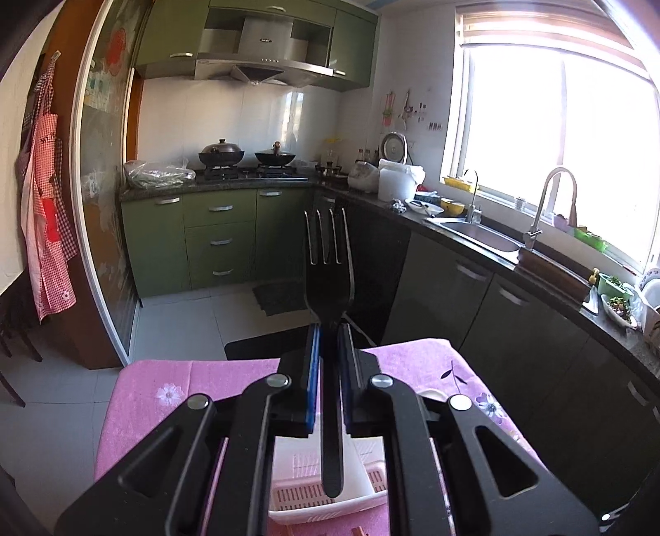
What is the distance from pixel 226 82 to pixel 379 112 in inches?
48.58

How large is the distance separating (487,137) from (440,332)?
47.93 inches

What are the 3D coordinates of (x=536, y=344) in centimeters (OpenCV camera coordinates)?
(65.3, 22.9, 56.6)

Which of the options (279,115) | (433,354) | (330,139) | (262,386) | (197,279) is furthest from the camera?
(330,139)

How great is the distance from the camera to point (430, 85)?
1260mm

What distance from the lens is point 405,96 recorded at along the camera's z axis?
1454 mm

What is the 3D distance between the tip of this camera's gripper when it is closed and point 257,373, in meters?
0.265

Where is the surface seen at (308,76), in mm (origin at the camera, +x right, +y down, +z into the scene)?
(-134, -1409, 1450)

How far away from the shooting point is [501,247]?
0.955 m

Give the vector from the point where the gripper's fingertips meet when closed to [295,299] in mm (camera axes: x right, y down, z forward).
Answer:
(-222, 169, 1640)

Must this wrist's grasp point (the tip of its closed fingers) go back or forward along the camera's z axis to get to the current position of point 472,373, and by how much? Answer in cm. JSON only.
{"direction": "forward", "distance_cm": 24.3}

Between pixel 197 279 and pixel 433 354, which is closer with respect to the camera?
pixel 433 354

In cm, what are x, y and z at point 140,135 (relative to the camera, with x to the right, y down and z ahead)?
(-138.6, -100.6, 129.7)

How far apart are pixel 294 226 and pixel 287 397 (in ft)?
5.615

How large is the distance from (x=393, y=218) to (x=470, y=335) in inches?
23.10

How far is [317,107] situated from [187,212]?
1.458m

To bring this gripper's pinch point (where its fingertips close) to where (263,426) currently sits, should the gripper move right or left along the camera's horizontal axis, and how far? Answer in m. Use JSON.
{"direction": "left", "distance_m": 0.017}

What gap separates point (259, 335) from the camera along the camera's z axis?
1.414 m

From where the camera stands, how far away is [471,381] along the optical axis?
0.357m

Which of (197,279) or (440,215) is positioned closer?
(440,215)

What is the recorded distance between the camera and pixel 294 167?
80.39 inches

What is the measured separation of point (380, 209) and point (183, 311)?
137.1 centimetres

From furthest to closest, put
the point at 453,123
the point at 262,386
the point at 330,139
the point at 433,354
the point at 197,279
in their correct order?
1. the point at 330,139
2. the point at 197,279
3. the point at 453,123
4. the point at 433,354
5. the point at 262,386

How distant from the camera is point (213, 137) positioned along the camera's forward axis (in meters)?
1.611

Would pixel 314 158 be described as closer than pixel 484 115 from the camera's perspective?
No

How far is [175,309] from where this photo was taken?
4.866 ft

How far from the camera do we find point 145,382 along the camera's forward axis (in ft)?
0.916
